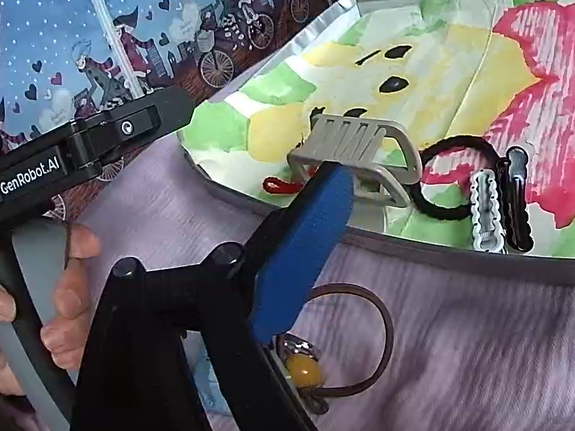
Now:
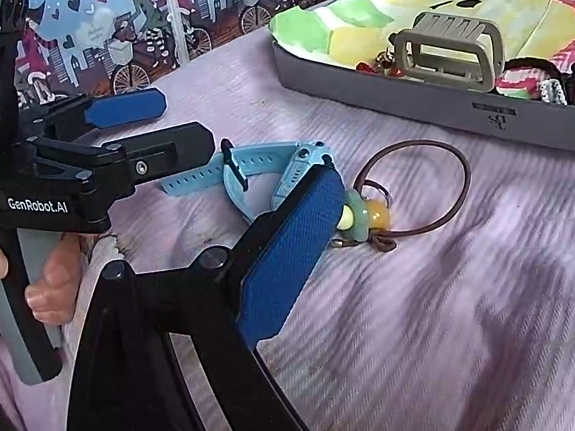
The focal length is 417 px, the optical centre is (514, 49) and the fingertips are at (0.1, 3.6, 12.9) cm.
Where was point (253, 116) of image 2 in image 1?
[181, 243]
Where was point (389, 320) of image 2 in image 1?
out of view
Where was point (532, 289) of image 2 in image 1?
out of view
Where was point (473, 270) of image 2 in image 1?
out of view
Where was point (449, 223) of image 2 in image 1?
[381, 378]
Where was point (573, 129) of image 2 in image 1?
[507, 267]
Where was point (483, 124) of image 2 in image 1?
[403, 256]
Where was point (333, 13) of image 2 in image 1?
[248, 97]
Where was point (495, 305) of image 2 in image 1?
out of view
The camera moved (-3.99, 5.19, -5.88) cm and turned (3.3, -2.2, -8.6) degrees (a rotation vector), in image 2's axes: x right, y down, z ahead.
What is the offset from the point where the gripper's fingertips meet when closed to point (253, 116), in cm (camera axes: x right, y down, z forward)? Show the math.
In image 1: (181, 243)
Lens distortion: too large to triangulate
Depth by eye ≈ 22.9 cm
Right of the camera ≈ -16.9 cm
Down from the camera ≈ 4.3 cm
Offset = (right, down, depth) - fingertips = (-16.9, 4.3, 22.9) - (0.1, 3.6, 12.9) = (-17.0, 0.7, 10.0) cm
If I closed now, would that point be between the fingertips? no
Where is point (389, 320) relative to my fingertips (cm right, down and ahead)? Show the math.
In image 1: out of view, so can't triangulate
Depth by eye ≈ 11.9 cm
Right of the camera ≈ -4.4 cm
Down from the camera ≈ 9.5 cm
Offset = (right, down, depth) - fingertips = (-4.4, 9.5, 11.9) - (0.1, 3.6, 12.9) = (-4.5, 5.9, -1.0) cm
If I closed now, would that point be between the fingertips? no
